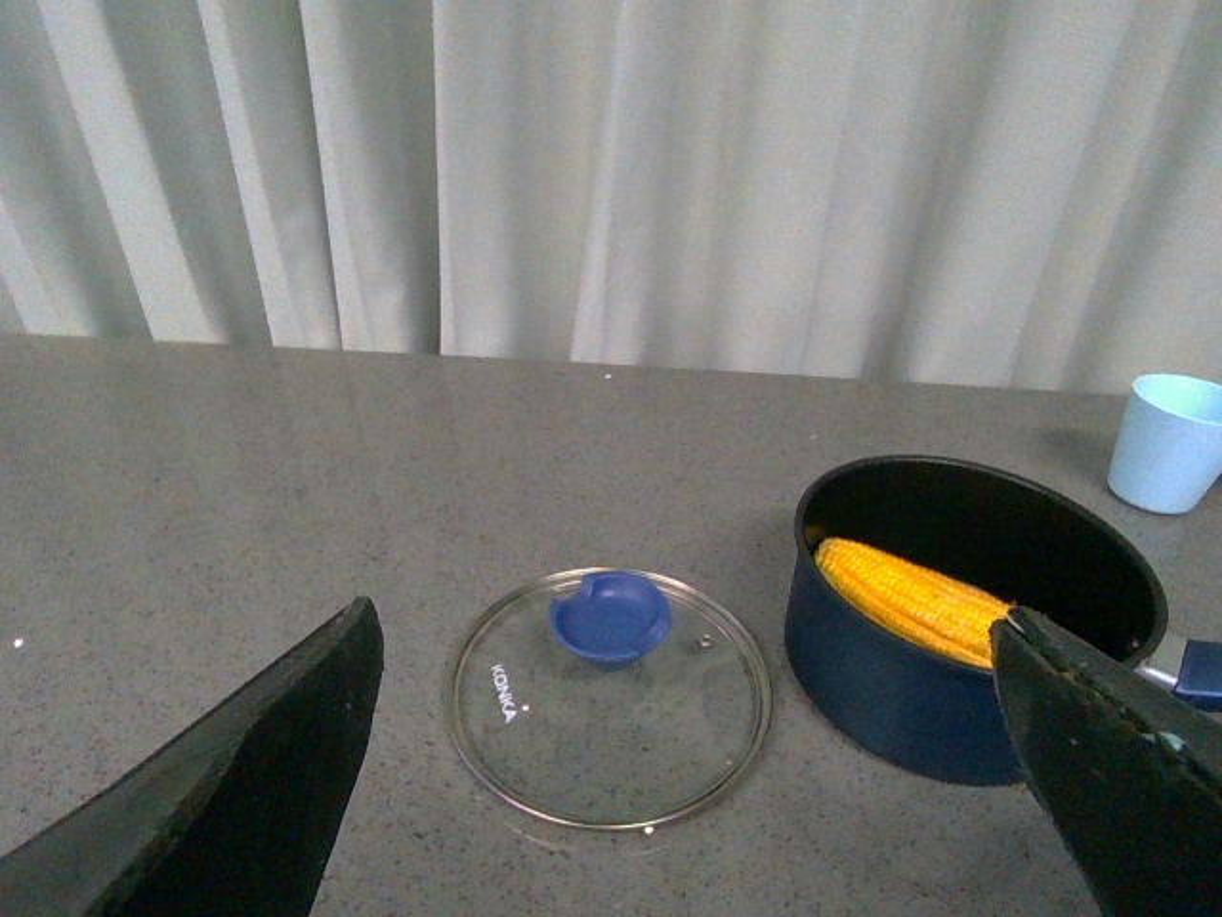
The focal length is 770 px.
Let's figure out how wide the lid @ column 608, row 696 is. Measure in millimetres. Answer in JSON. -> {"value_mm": 166}
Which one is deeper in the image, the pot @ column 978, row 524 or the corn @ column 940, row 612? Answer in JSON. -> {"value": "pot"}
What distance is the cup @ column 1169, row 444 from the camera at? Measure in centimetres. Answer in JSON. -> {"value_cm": 52.9}
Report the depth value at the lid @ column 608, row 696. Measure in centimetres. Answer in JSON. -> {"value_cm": 39.8}
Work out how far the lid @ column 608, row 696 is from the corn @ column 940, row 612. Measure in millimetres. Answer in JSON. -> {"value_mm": 169}
